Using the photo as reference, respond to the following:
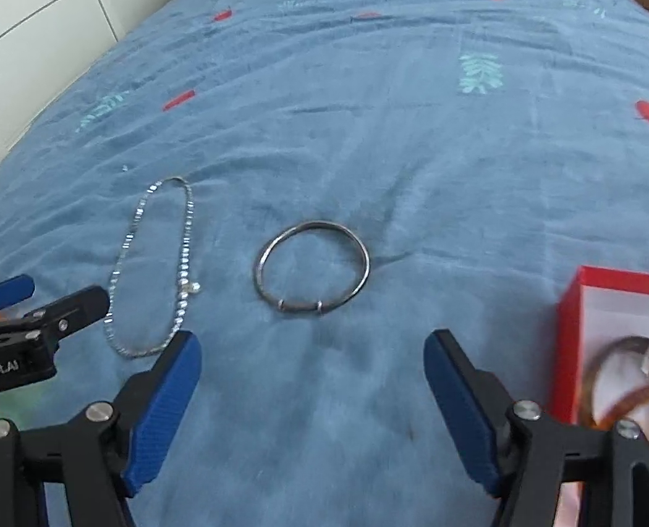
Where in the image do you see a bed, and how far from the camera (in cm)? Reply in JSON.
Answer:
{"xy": [442, 113], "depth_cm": 29.7}

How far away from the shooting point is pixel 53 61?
2.864 ft

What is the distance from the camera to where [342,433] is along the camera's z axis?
0.565 feet

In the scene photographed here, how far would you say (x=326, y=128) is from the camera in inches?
12.12

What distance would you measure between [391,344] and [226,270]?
0.118 m

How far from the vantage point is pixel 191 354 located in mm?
108

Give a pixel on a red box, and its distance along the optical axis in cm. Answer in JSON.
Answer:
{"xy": [573, 331], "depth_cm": 15.0}

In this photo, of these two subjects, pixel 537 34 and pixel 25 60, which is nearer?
pixel 537 34

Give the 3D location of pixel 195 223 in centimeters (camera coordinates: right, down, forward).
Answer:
(-9.7, -2.9, 27.3)

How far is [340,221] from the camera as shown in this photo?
0.247 m

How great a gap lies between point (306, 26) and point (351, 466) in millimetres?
542

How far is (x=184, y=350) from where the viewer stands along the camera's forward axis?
10.3 centimetres

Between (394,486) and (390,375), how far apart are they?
0.056 m

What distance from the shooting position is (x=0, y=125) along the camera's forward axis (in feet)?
2.482

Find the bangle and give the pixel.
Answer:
[312,265]

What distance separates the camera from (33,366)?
11.6 centimetres

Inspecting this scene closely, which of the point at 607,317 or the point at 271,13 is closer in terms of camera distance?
the point at 607,317

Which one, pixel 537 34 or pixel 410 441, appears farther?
pixel 537 34

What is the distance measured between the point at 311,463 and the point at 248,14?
0.707 m

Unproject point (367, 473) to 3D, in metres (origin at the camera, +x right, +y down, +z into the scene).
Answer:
(0.021, 0.099, 0.158)
